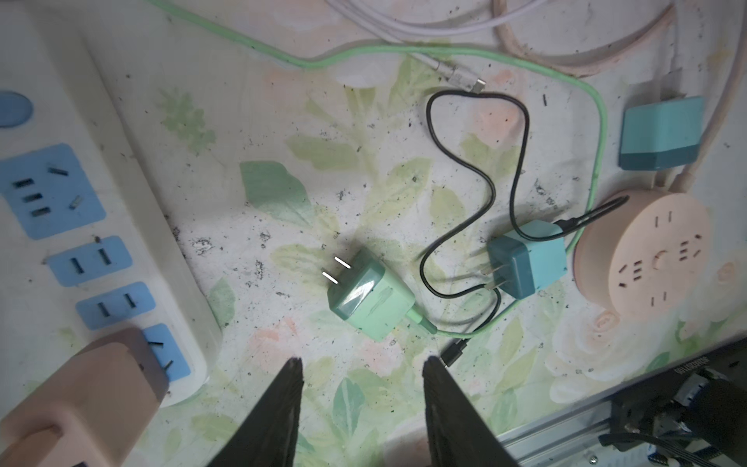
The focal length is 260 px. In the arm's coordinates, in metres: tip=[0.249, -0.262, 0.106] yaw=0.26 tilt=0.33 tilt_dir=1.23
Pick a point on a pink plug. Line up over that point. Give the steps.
Pink plug: at (93, 395)
Spot straight below the gripper: (339, 287)
Offset right in the image: about -0.103 m
Offset up in the image: about -0.015 m
Image right, in the arm's axes = (cos(yaw), sin(yaw)) = (cos(0.26), sin(0.26)) = (0.966, 0.257)
Image up, in the arm's axes = (-sin(yaw), cos(yaw)) = (-0.257, 0.966)
Move = offset right * image right + offset up * image up = -0.103 * (0.966, 0.257) + (-0.015) * (-0.257, 0.966) = (-0.096, -0.041) m
Goal = tip + move = (0.249, -0.262) + (-0.096, -0.041) = (0.153, -0.303) m
Length of the move = sqrt((-0.096)^2 + (-0.041)^2) = 0.104 m
Lined up already (within 0.02 m)? 0.104 >= 0.02, so no
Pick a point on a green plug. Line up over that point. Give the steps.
Green plug: at (372, 301)
Spot straight below the gripper: (339, 287)
Offset right in the image: about 0.020 m
Offset up in the image: about -0.009 m
Image right, in the arm's axes = (cos(yaw), sin(yaw)) = (cos(0.26), sin(0.26)) = (0.966, 0.257)
Image up, in the arm's axes = (-sin(yaw), cos(yaw)) = (-0.257, 0.966)
Move = offset right * image right + offset up * image up = 0.020 * (0.966, 0.257) + (-0.009) * (-0.257, 0.966) = (0.022, -0.004) m
Goal = tip + move = (0.249, -0.262) + (0.022, -0.004) = (0.271, -0.266) m
Length of the move = sqrt(0.022^2 + (-0.004)^2) = 0.022 m
Lined up already (within 0.02 m)? 0.022 >= 0.02, so no
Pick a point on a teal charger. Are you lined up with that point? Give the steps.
Teal charger: at (526, 259)
Spot straight below the gripper: (339, 287)
Offset right in the image: about 0.130 m
Offset up in the image: about 0.011 m
Image right, in the arm's axes = (cos(yaw), sin(yaw)) = (cos(0.26), sin(0.26)) = (0.966, 0.257)
Image up, in the arm's axes = (-sin(yaw), cos(yaw)) = (-0.257, 0.966)
Move = offset right * image right + offset up * image up = 0.130 * (0.966, 0.257) + 0.011 * (-0.257, 0.966) = (0.123, 0.044) m
Goal = tip + move = (0.249, -0.262) + (0.123, 0.044) = (0.372, -0.218) m
Length of the move = sqrt(0.123^2 + 0.044^2) = 0.131 m
Lined up (within 0.02 m)? 0.131 >= 0.02, so no
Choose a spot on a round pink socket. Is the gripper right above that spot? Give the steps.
Round pink socket: at (646, 250)
Spot straight below the gripper: (339, 287)
Offset right in the image: about 0.236 m
Offset up in the image: about 0.011 m
Image right, in the arm's axes = (cos(yaw), sin(yaw)) = (cos(0.26), sin(0.26)) = (0.966, 0.257)
Image up, in the arm's axes = (-sin(yaw), cos(yaw)) = (-0.257, 0.966)
Move = offset right * image right + offset up * image up = 0.236 * (0.966, 0.257) + 0.011 * (-0.257, 0.966) = (0.225, 0.071) m
Goal = tip + move = (0.249, -0.262) + (0.225, 0.071) = (0.474, -0.191) m
Length of the move = sqrt(0.225^2 + 0.071^2) = 0.236 m
Lined up (within 0.02 m)? 0.236 >= 0.02, so no
